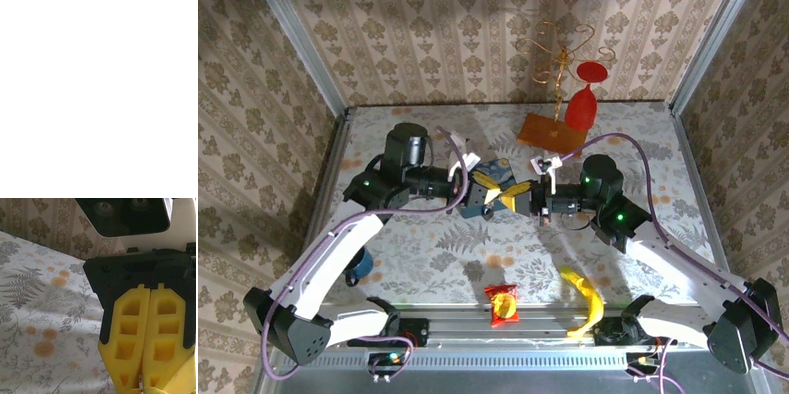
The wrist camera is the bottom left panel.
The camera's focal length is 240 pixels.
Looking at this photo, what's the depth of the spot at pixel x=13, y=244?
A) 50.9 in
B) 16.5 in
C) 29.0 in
C) 29.0 in

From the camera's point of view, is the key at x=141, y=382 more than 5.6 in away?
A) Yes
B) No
B) No

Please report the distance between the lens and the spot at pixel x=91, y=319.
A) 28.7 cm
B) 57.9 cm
B) 57.9 cm

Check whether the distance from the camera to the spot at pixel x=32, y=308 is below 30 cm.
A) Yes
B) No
B) No

